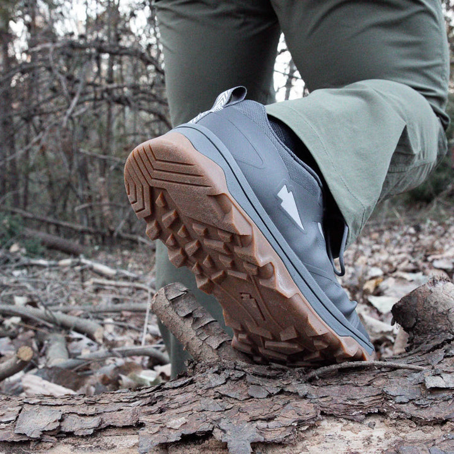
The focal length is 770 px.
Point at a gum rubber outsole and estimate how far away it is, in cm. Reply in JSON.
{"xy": [229, 255], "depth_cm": 64.9}
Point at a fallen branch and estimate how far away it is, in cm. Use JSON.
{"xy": [81, 227], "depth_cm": 356.4}
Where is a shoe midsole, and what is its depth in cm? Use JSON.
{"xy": [270, 231], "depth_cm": 66.1}
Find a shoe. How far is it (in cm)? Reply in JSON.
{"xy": [248, 232], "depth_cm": 63.5}
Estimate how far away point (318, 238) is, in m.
0.706
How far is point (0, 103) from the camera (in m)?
3.355
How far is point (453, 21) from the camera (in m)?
2.768
